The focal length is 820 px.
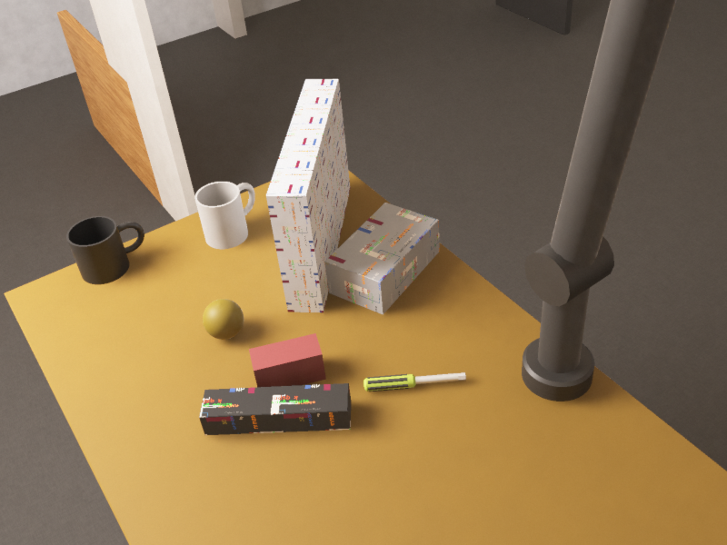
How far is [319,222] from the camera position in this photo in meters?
1.137

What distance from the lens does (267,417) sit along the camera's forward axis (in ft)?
3.291

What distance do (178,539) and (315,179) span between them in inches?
19.05

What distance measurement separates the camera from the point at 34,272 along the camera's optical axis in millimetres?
2683

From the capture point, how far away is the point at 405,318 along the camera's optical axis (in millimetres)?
1159

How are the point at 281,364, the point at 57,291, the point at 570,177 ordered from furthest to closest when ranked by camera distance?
the point at 57,291 → the point at 281,364 → the point at 570,177

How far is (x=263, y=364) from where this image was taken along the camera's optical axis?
3.433ft

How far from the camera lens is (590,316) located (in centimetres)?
233.8

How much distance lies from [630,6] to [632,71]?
60mm

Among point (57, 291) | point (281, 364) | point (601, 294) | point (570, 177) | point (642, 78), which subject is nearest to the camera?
point (642, 78)

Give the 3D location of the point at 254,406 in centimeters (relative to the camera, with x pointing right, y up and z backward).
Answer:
(-13.3, -16.4, -101.0)

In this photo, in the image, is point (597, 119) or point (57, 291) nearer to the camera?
point (597, 119)

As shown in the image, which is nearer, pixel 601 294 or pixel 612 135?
pixel 612 135

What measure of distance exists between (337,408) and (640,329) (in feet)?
4.972

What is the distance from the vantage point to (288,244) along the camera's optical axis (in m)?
1.103

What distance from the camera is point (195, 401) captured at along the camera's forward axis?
1.072 metres

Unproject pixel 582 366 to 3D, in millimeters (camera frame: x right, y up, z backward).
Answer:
(271, -117, -1020)

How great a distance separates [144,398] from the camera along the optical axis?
108.3 centimetres

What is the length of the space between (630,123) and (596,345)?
1578 mm

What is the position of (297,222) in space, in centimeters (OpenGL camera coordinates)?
(-8.6, 6.5, -107.7)

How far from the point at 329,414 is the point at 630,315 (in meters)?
1.550

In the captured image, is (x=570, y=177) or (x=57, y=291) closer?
(x=570, y=177)

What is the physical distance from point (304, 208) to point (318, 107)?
0.732ft
